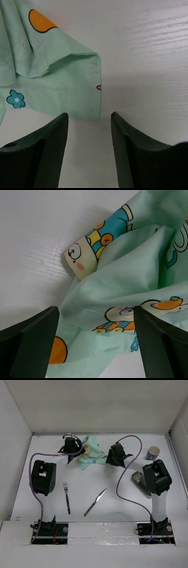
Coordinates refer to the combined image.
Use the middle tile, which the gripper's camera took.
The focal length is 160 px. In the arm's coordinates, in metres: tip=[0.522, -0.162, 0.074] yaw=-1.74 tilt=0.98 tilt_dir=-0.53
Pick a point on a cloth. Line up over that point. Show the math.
Cloth: pixel (141, 272)
Where the gripper would land: (95, 309)
Gap right in the picture: about 0.028 m
Gap up in the picture: about 0.031 m
Picture right, in the arm's axes = (cos(yaw), sin(yaw)) = (cos(-1.74), sin(-1.74)) = (-0.168, -0.986)
Picture up, in the arm's axes = (-sin(yaw), cos(yaw)) = (0.986, -0.168)
Move = gap right * picture right + gap up * picture up = 0.028 * (-0.168, -0.986) + 0.031 * (0.986, -0.168) = (0.026, -0.033) m
Target = tip + move = (0.522, -0.162) + (0.026, -0.033) = (0.548, -0.195) m
Length of the move = sqrt(0.026^2 + (-0.033)^2) = 0.042 m
Lined up already (within 0.02 m)? 0.042 >= 0.02, so no
